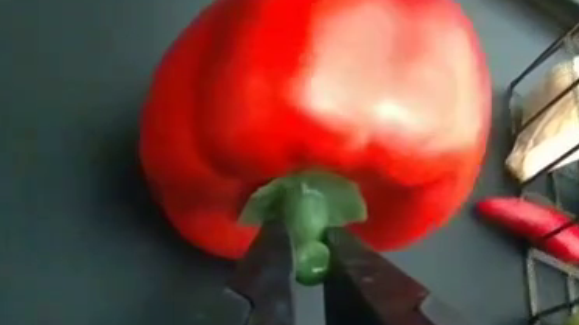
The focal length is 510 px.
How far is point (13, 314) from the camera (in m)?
0.113
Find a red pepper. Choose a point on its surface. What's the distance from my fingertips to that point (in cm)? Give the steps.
Where the fingertips would meet: pixel (314, 247), depth: about 10.9 cm
Red pepper: pixel (318, 97), depth: about 9.3 cm
Forward = object depth - fingertip depth = 9.3 - 10.9 = -1.6 cm
Right of the fingertips: about -0.1 cm
Down from the fingertips: about -3.0 cm
Straight-line distance = sqrt(forward^2 + right^2 + down^2) = sqrt((-1.6)^2 + (-0.1)^2 + (-3.0)^2) = 3.4 cm
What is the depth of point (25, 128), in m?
0.132
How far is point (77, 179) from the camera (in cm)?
13.2
